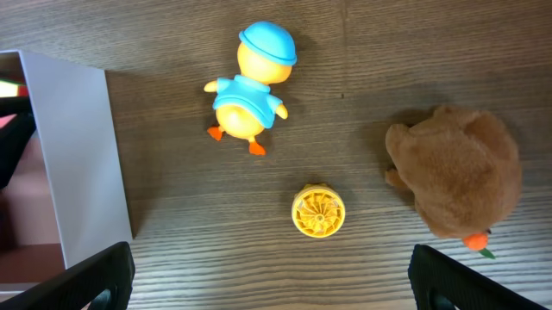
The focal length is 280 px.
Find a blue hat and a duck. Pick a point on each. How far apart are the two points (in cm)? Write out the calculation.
Blue hat: pixel (267, 39), depth ≈ 23.0 cm
Duck: pixel (247, 108), depth ≈ 23.7 cm
Difference across the image ≈ 5.8 cm
Depth difference = 23.7 - 23.0 = 0.7 cm
Straight-line distance = √(difference across the image² + depth difference²) = √(5.8² + 0.7²) = 5.8 cm
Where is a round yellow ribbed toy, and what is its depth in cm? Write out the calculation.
Location: (319, 207)
Edge pixels: (318, 184), (318, 237)
Size in pixels = 237 - 184 = 53 px
True size ≈ 5.2 cm
Distance from the camera = focal length × true size / size in pixels = 280 × 5.2 / 53 = 27.5 cm
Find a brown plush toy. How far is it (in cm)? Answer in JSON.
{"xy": [453, 153], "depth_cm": 20.1}
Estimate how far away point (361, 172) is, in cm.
28.6
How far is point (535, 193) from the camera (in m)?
0.28
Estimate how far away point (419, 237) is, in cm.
29.1
